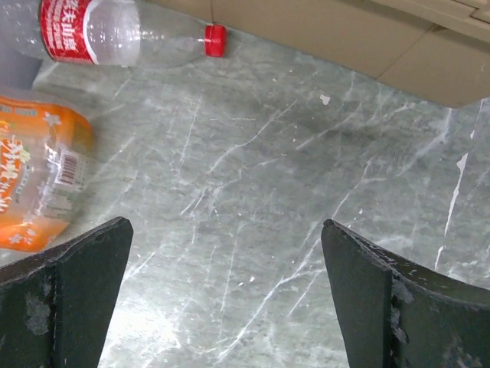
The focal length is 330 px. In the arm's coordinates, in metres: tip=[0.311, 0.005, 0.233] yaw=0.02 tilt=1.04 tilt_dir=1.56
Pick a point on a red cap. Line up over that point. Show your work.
Red cap: at (216, 31)
Where the gripper would land: (222, 232)
Offset right in the picture ≈ -0.010 m
Offset up in the picture ≈ 0.204 m
Picture right, in the arm's axes = (cos(yaw), sin(yaw)) = (cos(0.02), sin(0.02)) = (1.000, 0.020)
Picture up, in the arm's axes = (-sin(yaw), cos(yaw)) = (-0.020, 1.000)
Move = offset right * picture right + offset up * picture up = -0.010 * (1.000, 0.020) + 0.204 * (-0.020, 1.000) = (-0.014, 0.204) m
New position = tip + move = (0.311, 0.005) + (-0.014, 0.204) = (0.297, 0.209) m
Distance to move = sqrt((-0.014)^2 + 0.204^2) = 0.204 m
Lined up before moving (within 0.02 m)? 0.204 >= 0.02, so no
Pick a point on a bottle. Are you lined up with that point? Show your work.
Bottle: at (105, 32)
Where the gripper would land: (222, 232)
Offset right in the picture ≈ -0.123 m
Offset up in the picture ≈ 0.200 m
Picture right, in the arm's axes = (cos(yaw), sin(yaw)) = (cos(0.02), sin(0.02)) = (1.000, 0.020)
Picture up, in the arm's axes = (-sin(yaw), cos(yaw)) = (-0.020, 1.000)
Move = offset right * picture right + offset up * picture up = -0.123 * (1.000, 0.020) + 0.200 * (-0.020, 1.000) = (-0.127, 0.198) m
New position = tip + move = (0.311, 0.005) + (-0.127, 0.198) = (0.184, 0.203) m
Distance to move = sqrt((-0.127)^2 + 0.198^2) = 0.235 m
Lined up (within 0.02 m)? 0.235 >= 0.02, so no
